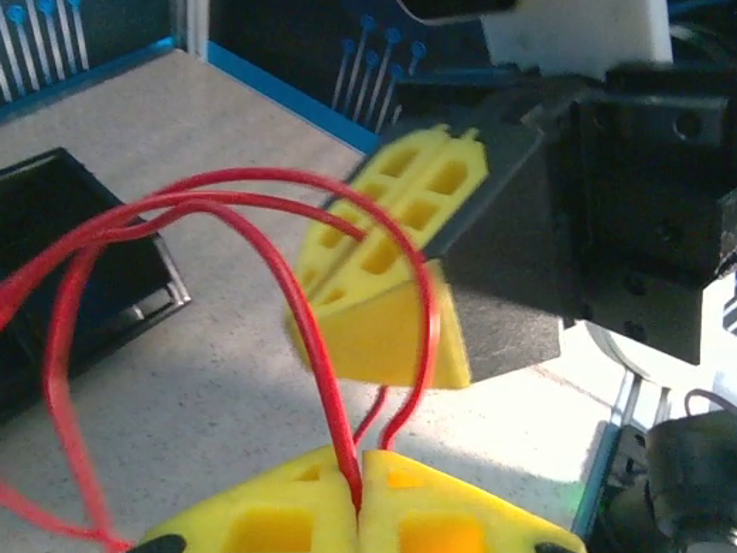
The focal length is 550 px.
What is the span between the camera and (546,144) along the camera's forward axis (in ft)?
0.398

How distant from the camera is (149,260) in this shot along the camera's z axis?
465 mm

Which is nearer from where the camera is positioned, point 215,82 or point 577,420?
point 577,420

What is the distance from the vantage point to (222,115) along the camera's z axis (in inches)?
27.50

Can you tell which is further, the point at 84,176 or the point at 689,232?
the point at 84,176

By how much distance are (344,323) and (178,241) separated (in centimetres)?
47.6

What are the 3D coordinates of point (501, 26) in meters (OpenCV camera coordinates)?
(0.037, -0.069, 0.152)

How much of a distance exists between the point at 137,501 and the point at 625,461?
16.55 inches

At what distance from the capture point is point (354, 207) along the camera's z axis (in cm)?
13.9

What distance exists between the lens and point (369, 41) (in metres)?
0.690

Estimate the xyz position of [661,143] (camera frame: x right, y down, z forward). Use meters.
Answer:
(0.065, -0.030, 0.124)

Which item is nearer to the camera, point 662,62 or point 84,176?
point 662,62

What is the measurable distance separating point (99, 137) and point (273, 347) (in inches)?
13.25

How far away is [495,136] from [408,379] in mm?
59

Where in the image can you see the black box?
(27,252)

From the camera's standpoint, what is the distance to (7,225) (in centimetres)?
48.5

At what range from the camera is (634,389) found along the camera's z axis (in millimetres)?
575

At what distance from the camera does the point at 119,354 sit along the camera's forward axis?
1.510 ft
